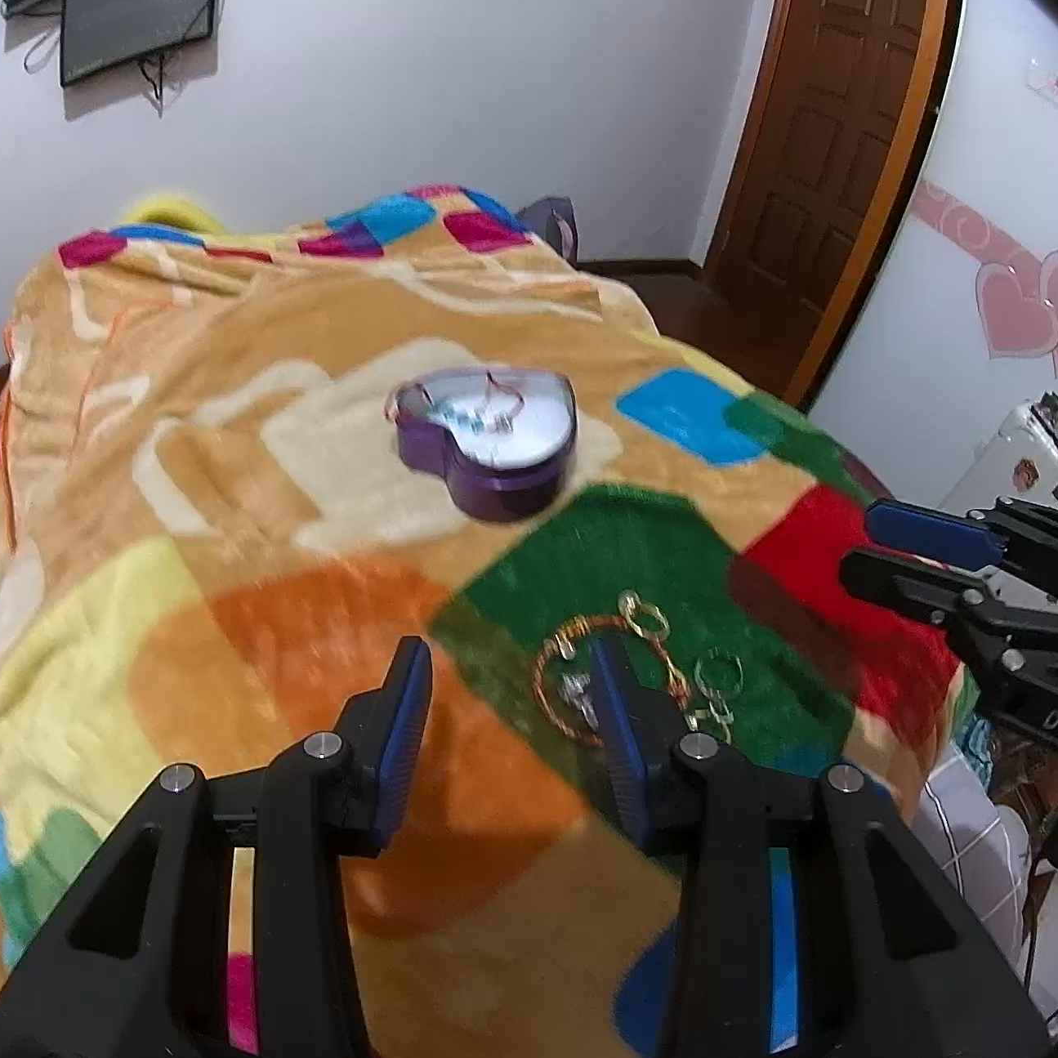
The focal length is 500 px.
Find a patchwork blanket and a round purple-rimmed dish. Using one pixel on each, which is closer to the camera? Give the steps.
Patchwork blanket: at (214, 545), depth ≈ 17.6 cm
Round purple-rimmed dish: at (495, 430), depth ≈ 26.4 cm
Compare the depths: 17.6 < 26.4
Closer: patchwork blanket
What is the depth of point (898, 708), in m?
0.184
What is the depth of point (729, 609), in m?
0.214
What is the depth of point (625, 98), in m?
1.203
